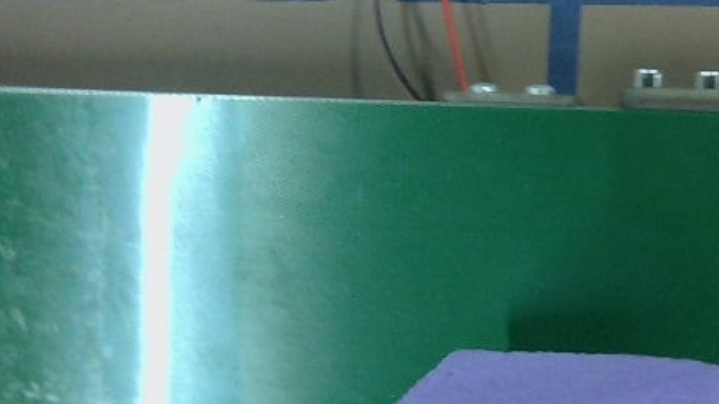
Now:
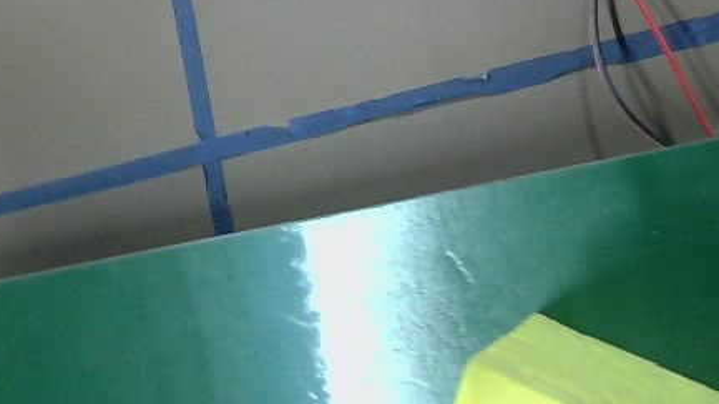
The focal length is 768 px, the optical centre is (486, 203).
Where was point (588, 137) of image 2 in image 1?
[350, 71]
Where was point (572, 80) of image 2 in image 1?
[346, 6]
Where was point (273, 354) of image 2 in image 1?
out of view
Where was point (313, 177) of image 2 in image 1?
[41, 41]
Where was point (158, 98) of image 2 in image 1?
out of view
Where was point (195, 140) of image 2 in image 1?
out of view
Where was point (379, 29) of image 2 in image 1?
out of view
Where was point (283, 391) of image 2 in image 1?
out of view
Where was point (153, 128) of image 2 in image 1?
out of view
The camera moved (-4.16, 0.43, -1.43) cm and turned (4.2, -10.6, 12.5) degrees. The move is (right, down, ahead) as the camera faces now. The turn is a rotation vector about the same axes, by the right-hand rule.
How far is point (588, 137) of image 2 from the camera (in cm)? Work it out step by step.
Same point in image 1: (350, 71)
Lens distortion: small
Corrected for the turn = (350, 71) rotated by (-4.2, 10.6, -12.5) degrees = (474, 146)
Parallax in x = 474 - 588 = -114 px
Pixels from centre = 474 - 486 = -12 px
Depth = (focal length × move right - pixels from centre × move ahead) / parallax = (768 × (-4.16) - (-12) × (-1.43)) / (-114) = (-3194.88 - 17.16) / (-114) = -3212.04 / (-114) = 28.2 cm
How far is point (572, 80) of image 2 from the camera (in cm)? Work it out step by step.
Same point in image 1: (346, 6)
Lens distortion: small
Corrected for the turn = (346, 6) rotated by (-4.2, 10.6, -12.5) degrees = (458, 86)
Parallax in x = 458 - 572 = -114 px
Pixels from centre = 458 - 486 = -28 px
Depth = (focal length × move right - pixels from centre × move ahead) / parallax = (768 × (-4.16) - (-28) × (-1.43)) / (-114) = (-3194.88 - 40.04) / (-114) = -3234.92 / (-114) = 28.4 cm
